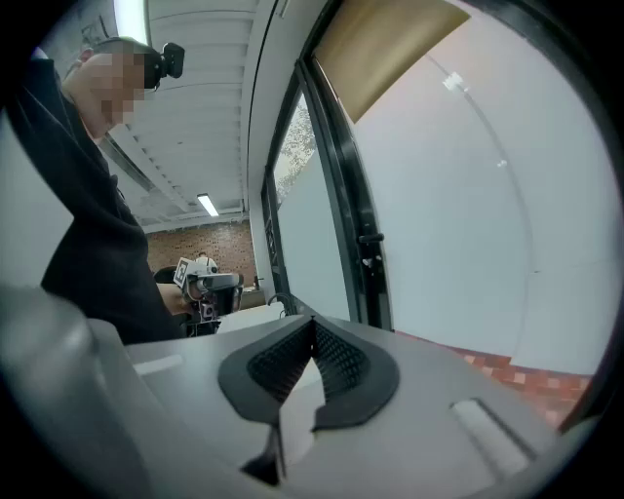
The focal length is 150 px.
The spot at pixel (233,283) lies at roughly 0.309 m from the camera.
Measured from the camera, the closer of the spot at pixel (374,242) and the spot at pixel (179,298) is the spot at pixel (179,298).
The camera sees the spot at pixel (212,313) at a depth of 0.288 m.
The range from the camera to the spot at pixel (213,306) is 0.290 m.
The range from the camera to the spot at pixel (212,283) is 0.293 m.
